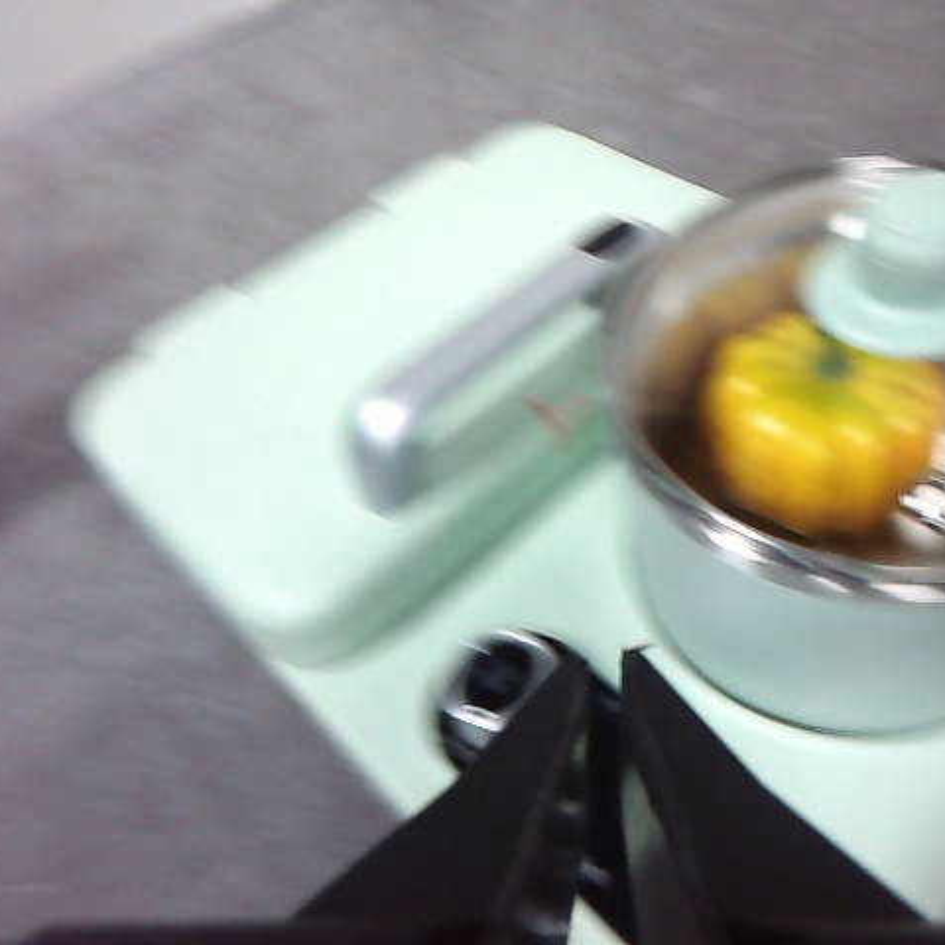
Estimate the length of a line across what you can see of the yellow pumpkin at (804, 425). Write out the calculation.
Physical size ≈ 7.6 cm
Opposite edges: (706, 388), (927, 471)
Size in pixels = √((927 − 706)² + (471 − 388)²) = 236 px
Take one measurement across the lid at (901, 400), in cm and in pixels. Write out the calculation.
Physical size ≈ 10.3 cm
Opposite edges: (879, 590), (929, 164)
Size in pixels = √((929 − 879)² + (590 − 164)²) = 429 px
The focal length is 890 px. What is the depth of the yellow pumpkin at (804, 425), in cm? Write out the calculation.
Distance = focal length × physical size ÷ size in pixels = 890 × 7.6 ÷ 236 = 28.7 cm
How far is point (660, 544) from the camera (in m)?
0.24
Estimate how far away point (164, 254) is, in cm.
55.9
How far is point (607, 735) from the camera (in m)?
0.27
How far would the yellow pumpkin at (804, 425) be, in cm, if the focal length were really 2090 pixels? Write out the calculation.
Distance = focal length × physical size ÷ size in pixels = 2090 × 7.6 ÷ 236 = 67.3 cm
